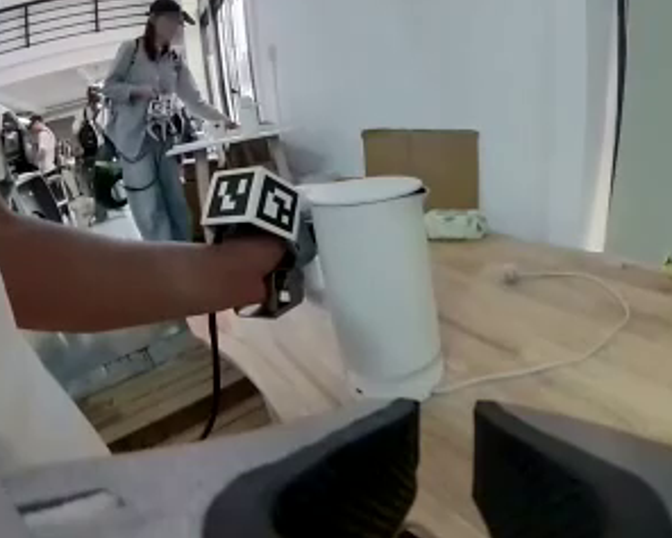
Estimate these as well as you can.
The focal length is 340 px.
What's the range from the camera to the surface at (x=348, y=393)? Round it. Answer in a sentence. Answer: As far as I can tell, the surface at (x=348, y=393) is 0.47 m from the camera.
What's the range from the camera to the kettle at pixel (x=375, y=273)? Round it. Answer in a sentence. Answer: As far as I can tell, the kettle at pixel (x=375, y=273) is 0.36 m from the camera.
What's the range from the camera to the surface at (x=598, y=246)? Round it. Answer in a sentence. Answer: As far as I can tell, the surface at (x=598, y=246) is 0.84 m from the camera.
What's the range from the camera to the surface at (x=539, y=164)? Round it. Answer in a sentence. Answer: As far as I can tell, the surface at (x=539, y=164) is 0.78 m from the camera.
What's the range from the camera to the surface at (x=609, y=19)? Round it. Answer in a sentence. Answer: As far as I can tell, the surface at (x=609, y=19) is 0.53 m from the camera.
